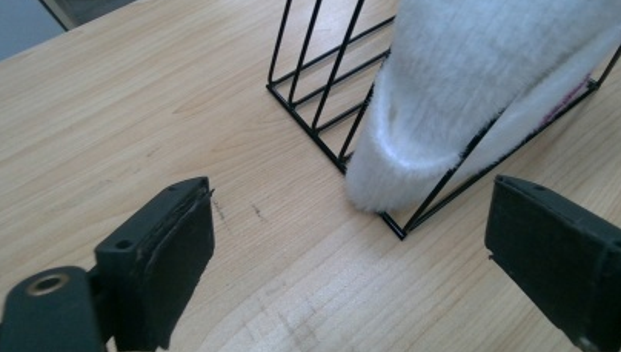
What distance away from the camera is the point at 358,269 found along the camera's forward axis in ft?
0.632

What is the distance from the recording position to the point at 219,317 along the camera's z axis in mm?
187

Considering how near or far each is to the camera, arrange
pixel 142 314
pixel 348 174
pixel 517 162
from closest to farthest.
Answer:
pixel 142 314 → pixel 348 174 → pixel 517 162

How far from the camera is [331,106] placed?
256 millimetres

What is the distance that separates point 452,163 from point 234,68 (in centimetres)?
20.8

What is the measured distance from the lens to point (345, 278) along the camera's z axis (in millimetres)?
191

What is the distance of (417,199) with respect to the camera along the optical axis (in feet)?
0.615

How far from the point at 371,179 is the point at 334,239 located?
0.166 ft

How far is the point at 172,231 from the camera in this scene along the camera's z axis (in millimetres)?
77

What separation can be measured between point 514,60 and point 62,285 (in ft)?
0.470

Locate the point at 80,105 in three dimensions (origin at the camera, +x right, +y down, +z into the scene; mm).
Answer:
(-197, -61, 286)

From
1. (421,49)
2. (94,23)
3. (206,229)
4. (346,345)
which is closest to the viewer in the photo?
(206,229)

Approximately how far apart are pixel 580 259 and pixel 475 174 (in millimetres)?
156

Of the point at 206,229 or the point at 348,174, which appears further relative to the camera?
the point at 348,174

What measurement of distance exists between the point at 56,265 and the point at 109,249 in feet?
0.652

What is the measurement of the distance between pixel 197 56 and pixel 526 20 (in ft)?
0.876

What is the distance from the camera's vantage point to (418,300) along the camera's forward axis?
18.1 cm

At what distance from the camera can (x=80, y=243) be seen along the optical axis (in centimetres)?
21.9

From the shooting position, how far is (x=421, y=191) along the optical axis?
6.87 inches

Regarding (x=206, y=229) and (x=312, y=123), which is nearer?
(x=206, y=229)

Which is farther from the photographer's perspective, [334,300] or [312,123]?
[312,123]

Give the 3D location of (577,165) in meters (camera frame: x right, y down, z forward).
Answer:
(0.172, -0.007, 0.211)

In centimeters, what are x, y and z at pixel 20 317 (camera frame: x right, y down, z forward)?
(-4.7, 2.3, 5.4)
